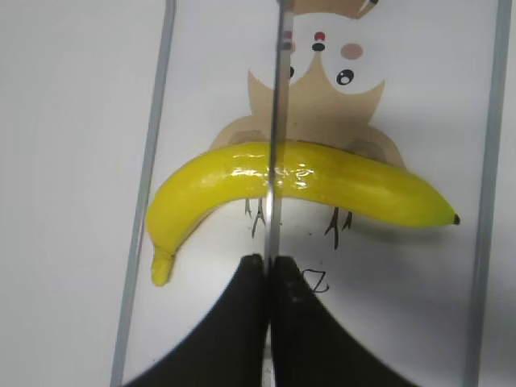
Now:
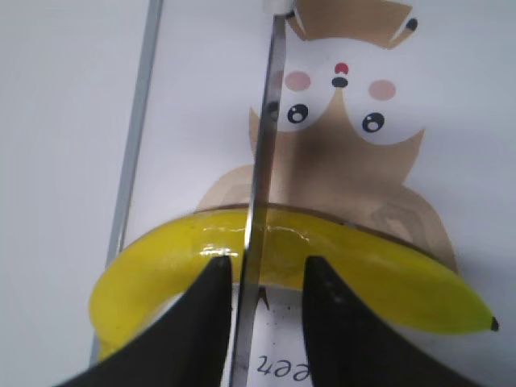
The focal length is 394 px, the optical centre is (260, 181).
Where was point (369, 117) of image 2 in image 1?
[342, 73]
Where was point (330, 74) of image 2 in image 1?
[311, 41]
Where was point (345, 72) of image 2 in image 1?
[322, 39]
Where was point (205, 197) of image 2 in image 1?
[215, 141]
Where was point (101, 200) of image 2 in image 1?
[139, 146]
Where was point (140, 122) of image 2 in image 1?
[167, 85]
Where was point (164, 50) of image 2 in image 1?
[183, 28]
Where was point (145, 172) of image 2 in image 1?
[172, 123]
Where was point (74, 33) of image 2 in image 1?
[114, 18]
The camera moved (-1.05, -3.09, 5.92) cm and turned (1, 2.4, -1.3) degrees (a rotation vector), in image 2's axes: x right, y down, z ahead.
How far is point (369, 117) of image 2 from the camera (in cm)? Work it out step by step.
Same point in image 1: (342, 73)
Lens distortion: small
Without the rotation = (342, 73) rotated by (-1, -2.4, 1.3) degrees = (327, 83)
Parallax in x = 327 − 369 = -42 px
Pixels from centre = 327 − 260 = 67 px
Depth = (focal length × move right − pixels from centre × move ahead) / parallax = (394 × (-1.05) − 67 × 5.92) / (-42) = (-413.7 − 396.64) / (-42) = -810.34 / (-42) = 19.3 cm
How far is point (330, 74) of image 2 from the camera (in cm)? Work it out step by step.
Same point in image 1: (311, 41)
Lens distortion: small
Without the rotation = (311, 41) rotated by (-1, -2.4, 1.3) degrees = (297, 50)
Parallax in x = 297 − 330 = -33 px
Pixels from centre = 297 − 260 = 37 px
Depth = (focal length × move right − pixels from centre × move ahead) / parallax = (394 × (-1.05) − 37 × 5.92) / (-33) = (-413.7 − 219.04) / (-33) = -632.74 / (-33) = 19.2 cm
